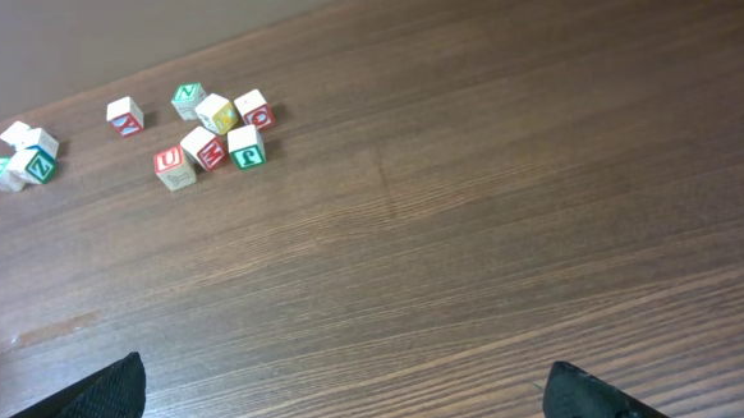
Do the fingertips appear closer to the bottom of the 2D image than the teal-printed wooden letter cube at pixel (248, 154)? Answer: yes
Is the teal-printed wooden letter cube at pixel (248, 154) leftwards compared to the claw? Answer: yes
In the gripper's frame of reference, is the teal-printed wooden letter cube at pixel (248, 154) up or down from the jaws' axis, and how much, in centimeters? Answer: 3.6 centimetres down
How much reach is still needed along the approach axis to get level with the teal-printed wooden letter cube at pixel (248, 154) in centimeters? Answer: 34.5 centimetres
